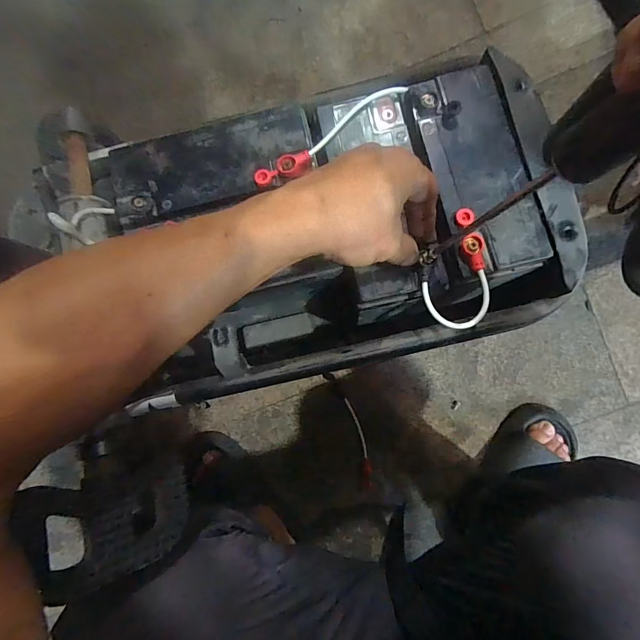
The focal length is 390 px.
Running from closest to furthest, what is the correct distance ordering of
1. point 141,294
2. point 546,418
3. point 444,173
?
point 141,294 < point 444,173 < point 546,418

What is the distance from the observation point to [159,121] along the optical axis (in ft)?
1.970

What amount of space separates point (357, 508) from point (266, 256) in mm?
533

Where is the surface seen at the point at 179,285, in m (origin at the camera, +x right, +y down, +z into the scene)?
(-0.067, -0.016, 0.183)

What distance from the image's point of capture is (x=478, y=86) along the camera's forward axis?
1.056 ft

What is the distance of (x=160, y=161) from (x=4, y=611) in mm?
311

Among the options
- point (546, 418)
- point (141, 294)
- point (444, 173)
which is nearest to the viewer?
point (141, 294)

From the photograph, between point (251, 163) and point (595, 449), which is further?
point (595, 449)

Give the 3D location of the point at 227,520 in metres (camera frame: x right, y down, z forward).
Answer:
(-0.076, 0.165, 0.319)

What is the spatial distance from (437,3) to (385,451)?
2.247 ft

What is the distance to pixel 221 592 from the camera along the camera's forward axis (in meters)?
0.272

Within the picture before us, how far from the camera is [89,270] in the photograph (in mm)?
171

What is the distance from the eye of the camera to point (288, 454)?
617 millimetres

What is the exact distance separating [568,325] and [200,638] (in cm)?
59.6

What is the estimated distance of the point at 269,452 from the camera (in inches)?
24.23

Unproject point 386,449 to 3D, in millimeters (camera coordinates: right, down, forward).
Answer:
(105, 205, 613)

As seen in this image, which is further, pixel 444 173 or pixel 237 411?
pixel 237 411

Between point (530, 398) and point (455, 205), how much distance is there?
41.5 cm

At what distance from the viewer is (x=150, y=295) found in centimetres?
17.6

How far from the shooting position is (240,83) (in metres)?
0.605

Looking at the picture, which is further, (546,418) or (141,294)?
(546,418)

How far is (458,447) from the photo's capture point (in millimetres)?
604

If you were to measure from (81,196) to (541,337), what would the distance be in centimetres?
61.3
